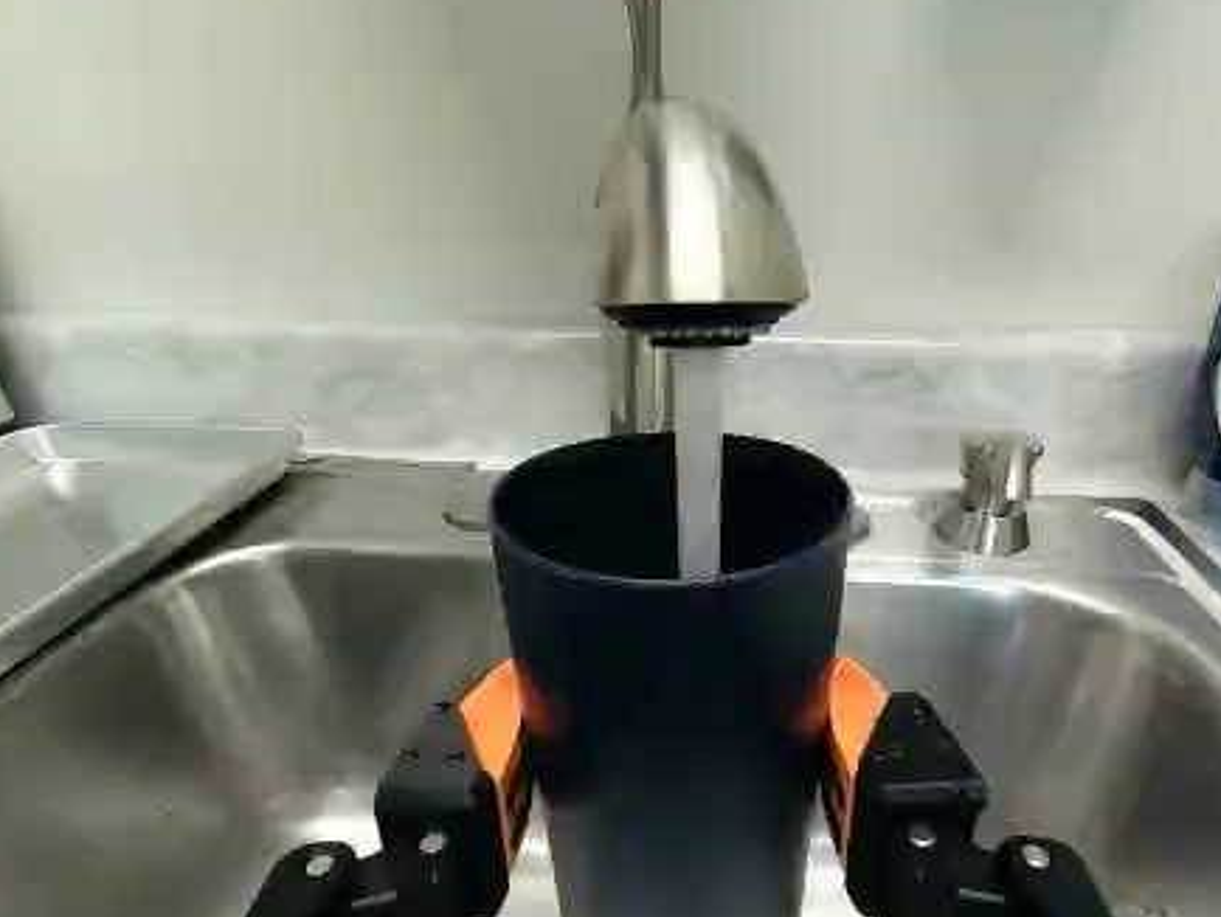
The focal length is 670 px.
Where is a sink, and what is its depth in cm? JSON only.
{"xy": [1152, 763], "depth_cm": 32.1}
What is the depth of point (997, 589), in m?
0.359
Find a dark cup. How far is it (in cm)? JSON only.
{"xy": [673, 805], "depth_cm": 13.4}
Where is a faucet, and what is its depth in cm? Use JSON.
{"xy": [696, 217], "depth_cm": 15.0}
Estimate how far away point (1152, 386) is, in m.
0.421
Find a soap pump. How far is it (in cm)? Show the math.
Position in the image: (986, 493)
Opposite edges: (977, 552), (995, 432)
Size in pixels = sqrt((995 - 977)^2 + (552 - 432)^2) = 121 px
Actual size: about 6.7 cm
Depth = focal length * actual size / size in pixels = 670 * 6.7 / 121 = 37.1 cm
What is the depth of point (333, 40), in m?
0.397
